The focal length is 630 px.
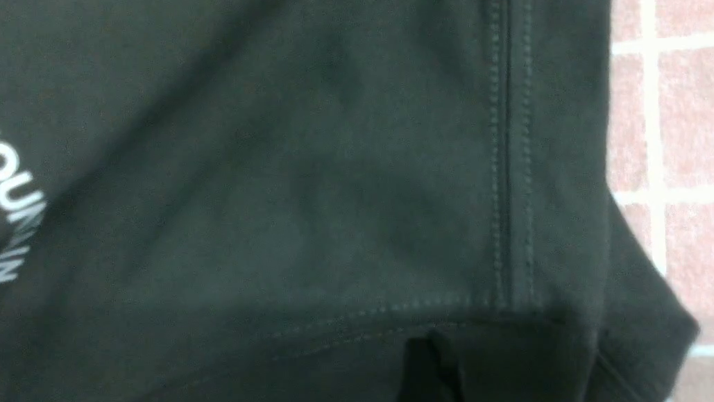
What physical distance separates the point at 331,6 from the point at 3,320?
13.4 cm

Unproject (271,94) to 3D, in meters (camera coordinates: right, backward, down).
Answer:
(-0.025, -0.183, -0.031)

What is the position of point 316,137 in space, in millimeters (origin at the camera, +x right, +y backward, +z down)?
(-12, -179, -18)

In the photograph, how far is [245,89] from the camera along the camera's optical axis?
0.184 m

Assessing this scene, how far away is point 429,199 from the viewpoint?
0.170m

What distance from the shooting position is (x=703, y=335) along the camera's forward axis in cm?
16.2

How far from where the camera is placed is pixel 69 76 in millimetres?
181

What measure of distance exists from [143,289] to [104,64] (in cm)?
6.5

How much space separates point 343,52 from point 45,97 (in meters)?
0.085

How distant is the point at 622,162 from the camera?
0.169m

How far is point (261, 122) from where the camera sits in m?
0.183

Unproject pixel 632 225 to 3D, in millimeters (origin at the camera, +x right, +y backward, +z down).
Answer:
(73, -168, 7)

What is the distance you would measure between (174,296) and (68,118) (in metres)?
0.059

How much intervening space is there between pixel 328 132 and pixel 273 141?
0.64 inches

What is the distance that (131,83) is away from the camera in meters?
0.182

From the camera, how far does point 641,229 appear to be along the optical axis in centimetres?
16.7

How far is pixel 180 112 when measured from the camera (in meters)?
0.185
